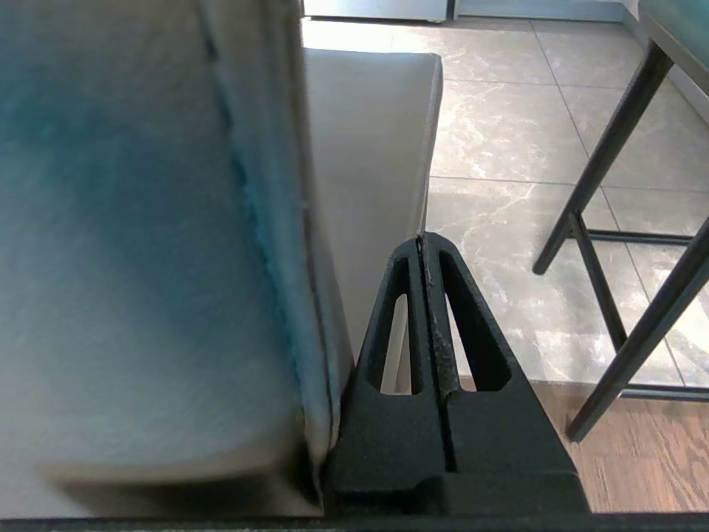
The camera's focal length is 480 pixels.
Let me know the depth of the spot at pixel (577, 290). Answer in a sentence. Looking through the camera, the spot at pixel (577, 290) is about 98.5 cm away.
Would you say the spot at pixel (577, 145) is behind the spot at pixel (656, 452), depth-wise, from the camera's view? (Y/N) Y.
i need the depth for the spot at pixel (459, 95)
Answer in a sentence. The depth of the spot at pixel (459, 95) is 161.3 cm.
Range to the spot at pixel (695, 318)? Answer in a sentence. The distance between the lens and the spot at pixel (695, 318) is 92.4 cm.
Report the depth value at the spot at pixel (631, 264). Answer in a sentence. The z-distance from the camera to the spot at pixel (631, 264) is 103.7 cm.
